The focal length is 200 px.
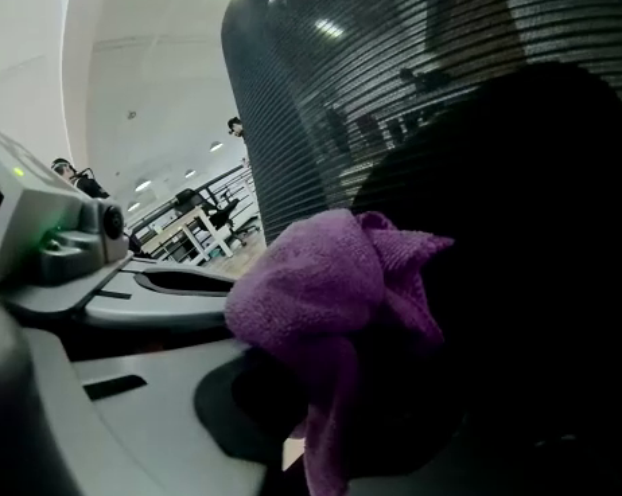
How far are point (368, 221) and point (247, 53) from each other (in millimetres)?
176

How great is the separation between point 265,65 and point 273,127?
52 mm

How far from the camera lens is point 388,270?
8.1 centimetres

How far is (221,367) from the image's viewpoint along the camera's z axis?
2.82 inches

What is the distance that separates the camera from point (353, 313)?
76 mm

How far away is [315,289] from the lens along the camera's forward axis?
0.076 m

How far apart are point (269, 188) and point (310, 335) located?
110mm

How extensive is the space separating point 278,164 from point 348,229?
81 millimetres

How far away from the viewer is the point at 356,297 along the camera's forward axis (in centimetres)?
7.7

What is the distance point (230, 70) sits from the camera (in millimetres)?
151

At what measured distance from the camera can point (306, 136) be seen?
109 mm

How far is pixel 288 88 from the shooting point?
10.8cm

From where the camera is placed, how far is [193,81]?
3.027m

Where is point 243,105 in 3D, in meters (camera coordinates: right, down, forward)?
(-0.063, -0.123, 0.151)

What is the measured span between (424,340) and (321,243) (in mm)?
62

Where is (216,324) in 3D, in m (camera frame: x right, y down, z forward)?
(-0.037, 0.030, 0.074)

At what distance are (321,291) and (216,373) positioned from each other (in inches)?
2.03

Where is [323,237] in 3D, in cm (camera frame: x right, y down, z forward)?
(0.5, -0.4, 8.2)
